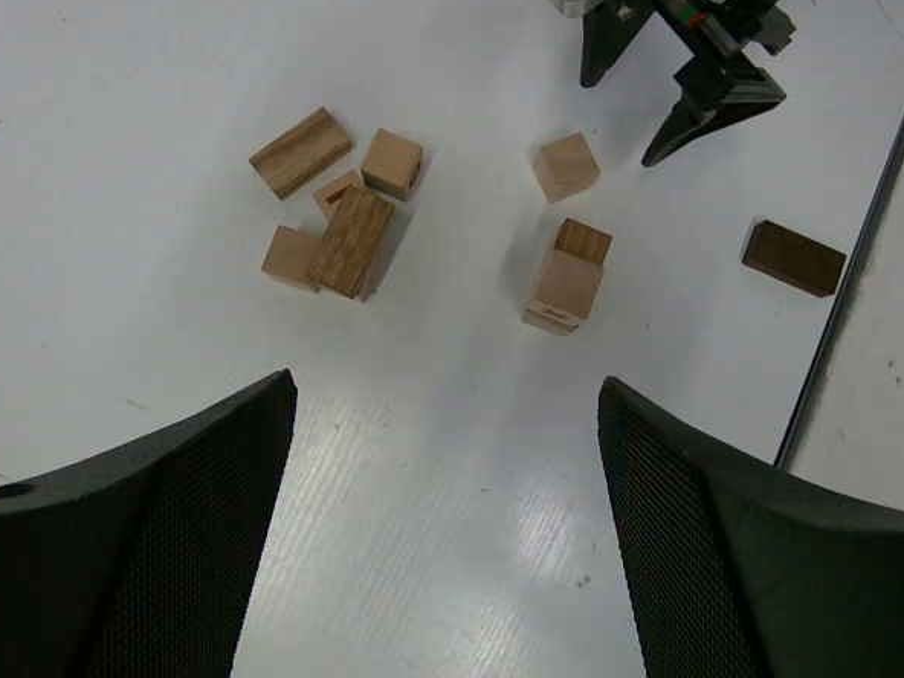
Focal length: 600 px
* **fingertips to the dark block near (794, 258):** 32.8 cm
